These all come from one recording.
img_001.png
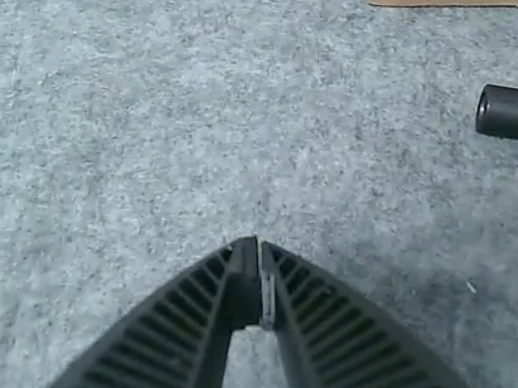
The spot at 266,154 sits 8.4 inches from the camera.
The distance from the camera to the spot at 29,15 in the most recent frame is 10.2 inches.
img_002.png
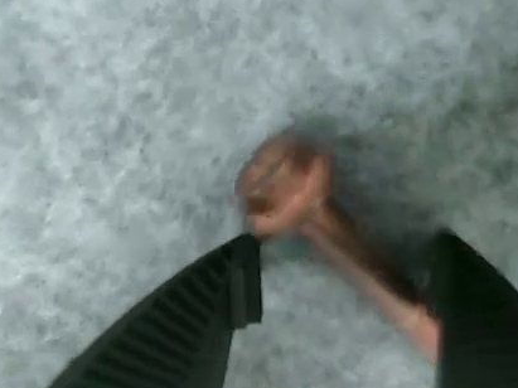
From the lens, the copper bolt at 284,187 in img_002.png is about 4.0 inches away.
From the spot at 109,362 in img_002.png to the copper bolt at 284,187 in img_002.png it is 1.6 inches.
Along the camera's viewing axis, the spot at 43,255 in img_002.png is 5.0 inches out.
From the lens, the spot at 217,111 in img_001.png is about 8.9 inches away.
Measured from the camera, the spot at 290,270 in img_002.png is 5.0 inches away.
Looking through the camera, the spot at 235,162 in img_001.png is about 8.4 inches away.
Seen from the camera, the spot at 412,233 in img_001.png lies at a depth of 7.6 inches.
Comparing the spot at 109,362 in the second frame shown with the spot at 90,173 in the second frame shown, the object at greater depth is the spot at 90,173 in the second frame shown.
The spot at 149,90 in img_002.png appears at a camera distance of 4.2 inches.
